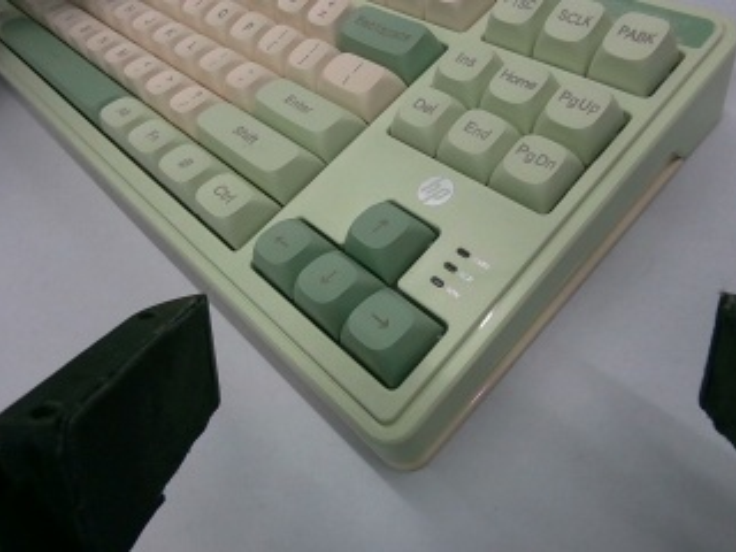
For my depth test, please say which of the point at (573, 189) and the point at (267, 35) is the farther object. Answer: the point at (267, 35)
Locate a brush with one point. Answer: not in view
How far is the point at (509, 88) from where the picture was taken? No need to be exact. Answer: 134 millimeters
